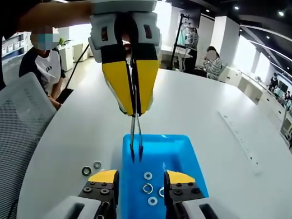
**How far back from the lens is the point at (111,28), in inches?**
4.0 in.

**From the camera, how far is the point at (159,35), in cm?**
11.0 cm.

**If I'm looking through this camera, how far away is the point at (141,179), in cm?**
18.0 cm.

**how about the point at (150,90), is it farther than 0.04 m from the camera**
Yes.

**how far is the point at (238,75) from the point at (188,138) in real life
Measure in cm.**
329.2 cm.

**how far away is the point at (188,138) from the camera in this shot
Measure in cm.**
20.7 cm.

